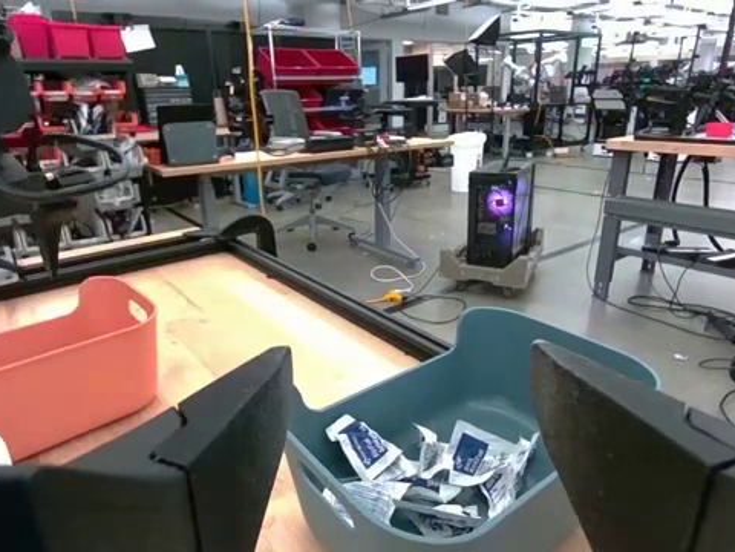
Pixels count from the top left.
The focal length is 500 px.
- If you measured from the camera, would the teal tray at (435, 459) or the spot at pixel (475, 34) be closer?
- The teal tray at (435, 459).
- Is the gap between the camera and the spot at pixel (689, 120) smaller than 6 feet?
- No.
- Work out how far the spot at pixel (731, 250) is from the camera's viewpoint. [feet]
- Approximately 8.6 feet.
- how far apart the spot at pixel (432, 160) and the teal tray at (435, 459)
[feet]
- Approximately 18.3 feet.
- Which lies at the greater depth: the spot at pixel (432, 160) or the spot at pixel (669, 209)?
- The spot at pixel (432, 160).
